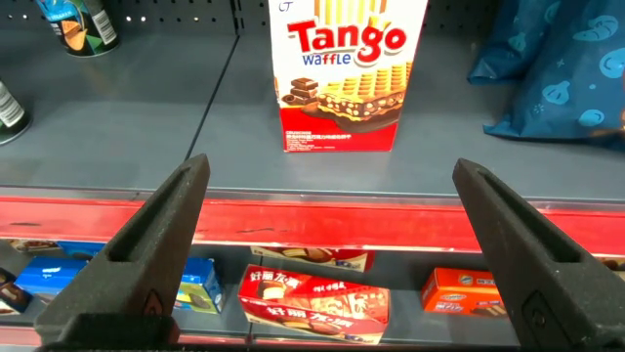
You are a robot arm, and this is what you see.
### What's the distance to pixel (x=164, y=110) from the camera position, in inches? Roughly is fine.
13 inches, roughly.

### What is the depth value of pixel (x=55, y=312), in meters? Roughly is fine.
It's about 0.06 meters away.

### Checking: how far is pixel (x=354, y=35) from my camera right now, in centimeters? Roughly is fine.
Roughly 21 centimeters.

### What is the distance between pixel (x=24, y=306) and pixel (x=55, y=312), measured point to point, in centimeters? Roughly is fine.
~73 centimeters

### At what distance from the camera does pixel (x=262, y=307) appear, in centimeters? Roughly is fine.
The camera is 51 centimeters from pixel (x=262, y=307).

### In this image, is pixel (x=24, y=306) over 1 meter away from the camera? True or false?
false

